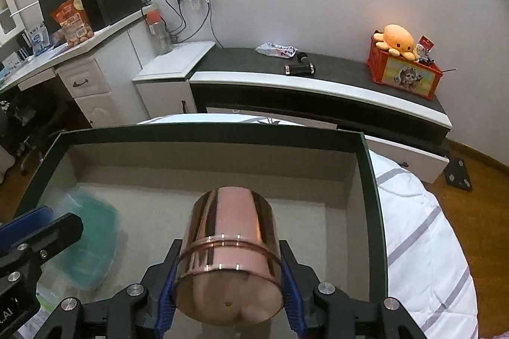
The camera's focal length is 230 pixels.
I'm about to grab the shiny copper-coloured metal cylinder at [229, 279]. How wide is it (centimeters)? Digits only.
4.1
